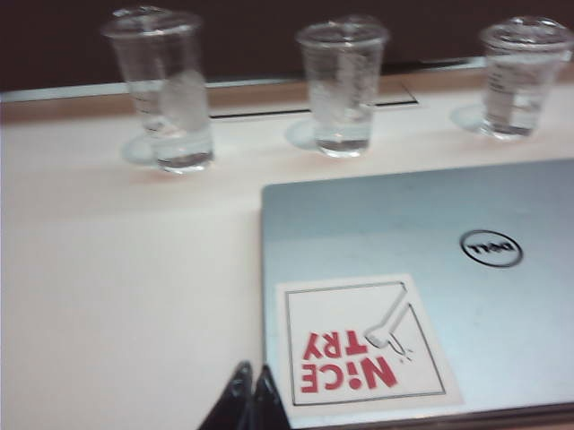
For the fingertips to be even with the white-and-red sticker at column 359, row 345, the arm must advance ten centimetres.
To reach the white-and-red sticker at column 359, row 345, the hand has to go right.
